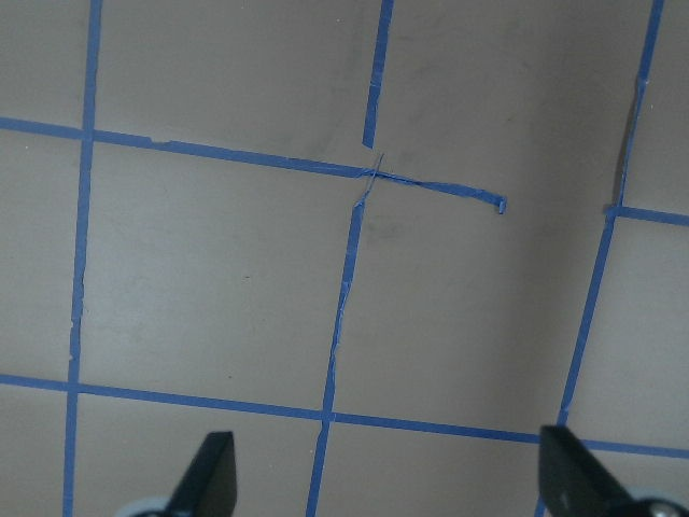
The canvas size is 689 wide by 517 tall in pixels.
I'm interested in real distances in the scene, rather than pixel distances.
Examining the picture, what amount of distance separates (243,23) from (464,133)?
0.21 meters

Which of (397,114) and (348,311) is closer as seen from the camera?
(397,114)

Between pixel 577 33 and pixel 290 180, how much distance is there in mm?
284

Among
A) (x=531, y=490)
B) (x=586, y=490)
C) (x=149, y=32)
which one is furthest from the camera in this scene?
(x=531, y=490)

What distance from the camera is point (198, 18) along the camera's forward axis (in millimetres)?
424

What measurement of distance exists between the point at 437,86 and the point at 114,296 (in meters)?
0.35

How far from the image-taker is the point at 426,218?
46.4 cm

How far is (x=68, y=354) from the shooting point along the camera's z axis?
47.3cm

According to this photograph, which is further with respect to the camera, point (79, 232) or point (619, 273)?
point (619, 273)

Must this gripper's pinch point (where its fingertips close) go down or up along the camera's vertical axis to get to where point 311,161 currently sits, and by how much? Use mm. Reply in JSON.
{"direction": "up", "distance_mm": 147}

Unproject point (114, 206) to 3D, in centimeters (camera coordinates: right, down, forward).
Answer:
(-20.8, -4.8, 45.0)

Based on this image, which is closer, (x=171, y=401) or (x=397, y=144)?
(x=397, y=144)

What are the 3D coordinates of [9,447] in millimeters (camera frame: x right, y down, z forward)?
(-331, 184, 488)

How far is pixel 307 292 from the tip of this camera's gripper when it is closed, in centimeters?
31.7

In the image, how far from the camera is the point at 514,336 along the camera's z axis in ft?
1.60

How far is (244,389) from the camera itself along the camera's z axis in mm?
487

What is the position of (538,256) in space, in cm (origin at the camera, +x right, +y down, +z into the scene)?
(18.3, -0.3, 47.5)

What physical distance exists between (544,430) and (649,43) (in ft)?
1.44

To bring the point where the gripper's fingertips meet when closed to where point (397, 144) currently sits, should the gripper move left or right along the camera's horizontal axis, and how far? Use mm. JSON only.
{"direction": "right", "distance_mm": 34}

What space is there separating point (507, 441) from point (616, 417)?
114 millimetres

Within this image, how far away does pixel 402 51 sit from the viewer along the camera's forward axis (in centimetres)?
43.5

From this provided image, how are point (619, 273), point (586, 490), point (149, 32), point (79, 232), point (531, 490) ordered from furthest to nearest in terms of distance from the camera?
point (531, 490) > point (619, 273) > point (79, 232) > point (149, 32) > point (586, 490)

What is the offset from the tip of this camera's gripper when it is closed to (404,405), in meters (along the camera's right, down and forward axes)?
(0.046, 0.087, 0.337)

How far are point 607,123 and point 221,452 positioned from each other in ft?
1.50

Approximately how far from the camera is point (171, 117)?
0.44m

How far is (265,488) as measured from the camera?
1.667 feet

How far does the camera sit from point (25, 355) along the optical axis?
1.548ft
